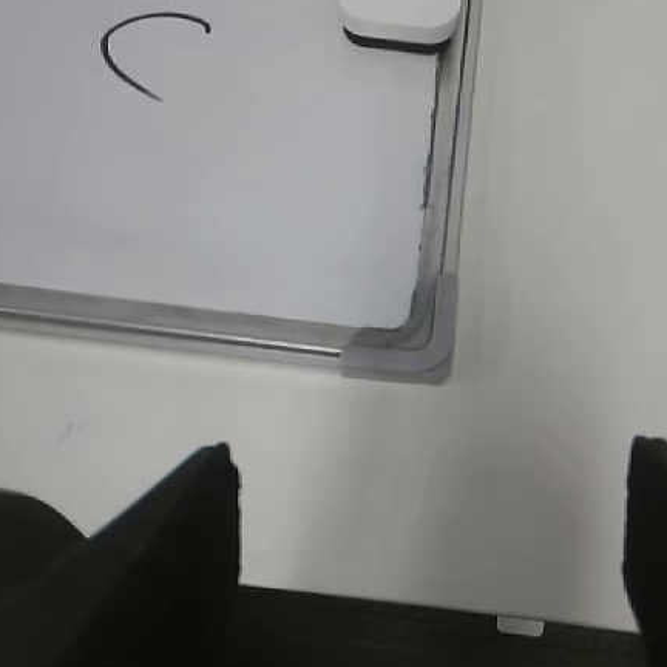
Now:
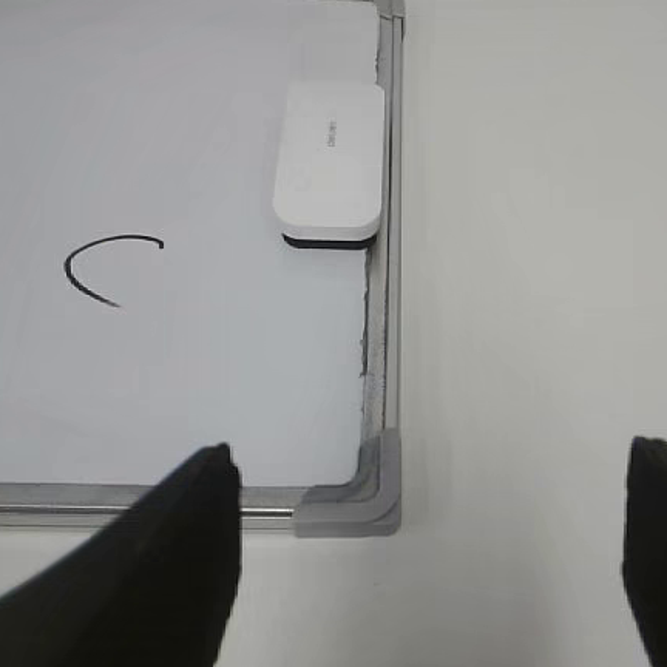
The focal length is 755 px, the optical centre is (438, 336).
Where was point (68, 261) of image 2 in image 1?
[105, 39]
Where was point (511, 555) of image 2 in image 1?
[564, 419]
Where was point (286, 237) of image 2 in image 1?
[348, 31]
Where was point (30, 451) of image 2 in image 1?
[67, 257]
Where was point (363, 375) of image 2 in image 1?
[423, 208]
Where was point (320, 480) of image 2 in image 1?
[370, 322]
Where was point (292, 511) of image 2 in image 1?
[340, 352]
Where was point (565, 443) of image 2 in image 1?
[637, 306]
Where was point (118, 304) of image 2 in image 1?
[157, 96]
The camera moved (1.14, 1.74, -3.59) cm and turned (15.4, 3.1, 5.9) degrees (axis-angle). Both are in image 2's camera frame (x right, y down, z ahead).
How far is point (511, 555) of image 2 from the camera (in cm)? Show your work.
Same point in image 1: (564, 419)
Lens distortion: small
With the camera's turn undone = (564, 419) rotated by (-15.4, -3.1, -5.9) degrees = (548, 622)
Shift in y = 622 − 555 = 67 px
Pixels from centre = 622 − 336 = 286 px
Depth = (focal length × move down − pixels from centre × move ahead) ÷ shift = (755 × 1.74 − 286 × (-3.59)) ÷ 67 = (1313.7 − (-1026.74)) ÷ 67 = 2340.44 ÷ 67 = 34.9 cm
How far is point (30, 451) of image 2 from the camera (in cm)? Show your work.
Same point in image 1: (67, 257)
Lens distortion: small
With the camera's turn undone = (67, 257) rotated by (-15.4, -3.1, -5.9) degrees = (13, 505)
Shift in y = 505 − 451 = 54 px
Pixels from centre = 505 − 336 = 169 px
Depth = (focal length × move down − pixels from centre × move ahead) ÷ shift = (755 × 1.74 − 169 × (-3.59)) ÷ 54 = (1313.7 − (-606.71)) ÷ 54 = 1920.41 ÷ 54 = 35.6 cm
